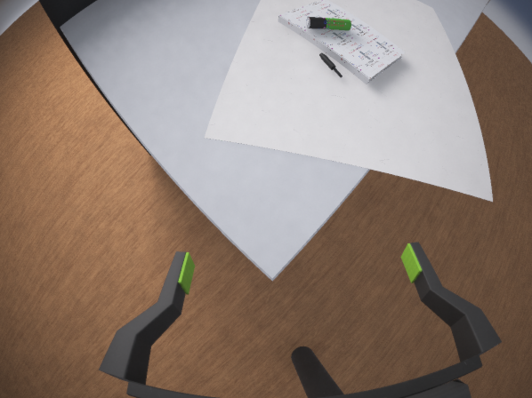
What distance is the battery at <328, 23> from the robot's fingertips, in inches?
=> 13 inches
For alignment with the book at <345, 44>, is a rightward move of the end effector required? Write 1 for yes and 0 for no.
=> 1
sideways move needed to align with point <188, 10>, in inches?
=> 6 inches left
